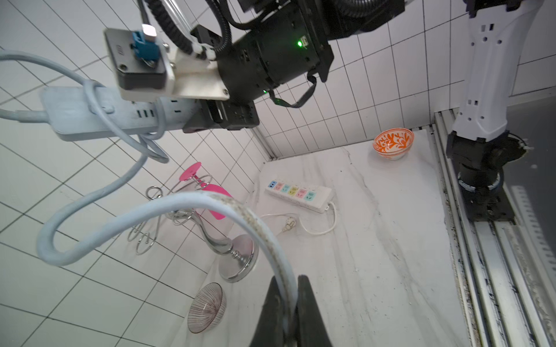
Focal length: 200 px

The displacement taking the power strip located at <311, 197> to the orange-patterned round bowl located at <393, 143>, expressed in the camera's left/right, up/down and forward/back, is 10.2 inches right, 6.3 inches up and 0.0 inches back.
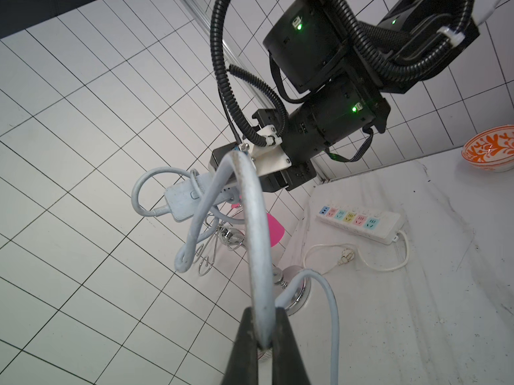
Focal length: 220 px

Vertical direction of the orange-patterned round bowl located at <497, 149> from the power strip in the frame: up
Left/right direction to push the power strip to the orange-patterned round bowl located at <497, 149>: right.
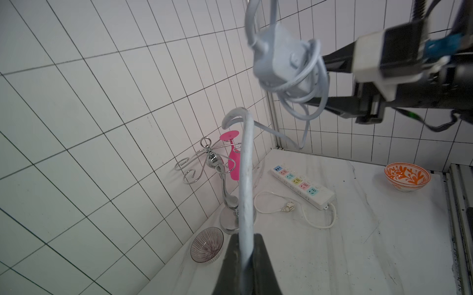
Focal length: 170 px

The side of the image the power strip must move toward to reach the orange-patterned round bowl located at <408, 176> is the right.
